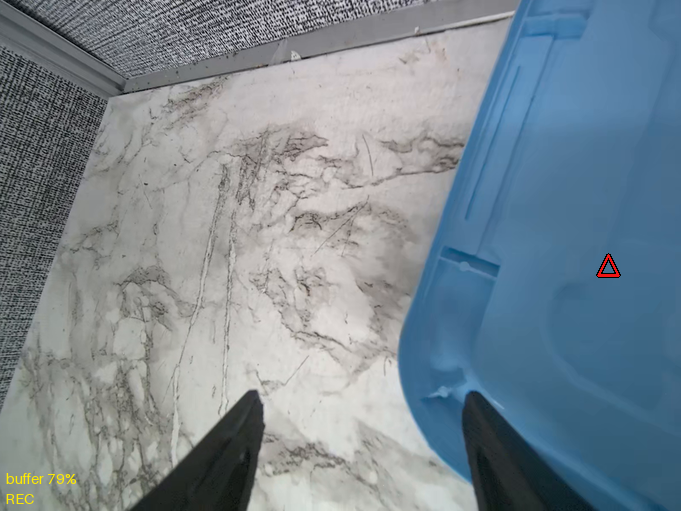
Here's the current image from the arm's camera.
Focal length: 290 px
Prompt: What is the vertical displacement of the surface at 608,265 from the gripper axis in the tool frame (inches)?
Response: 1.4 in up

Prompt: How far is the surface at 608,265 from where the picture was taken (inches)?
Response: 4.0 in

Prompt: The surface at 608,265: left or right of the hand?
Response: right

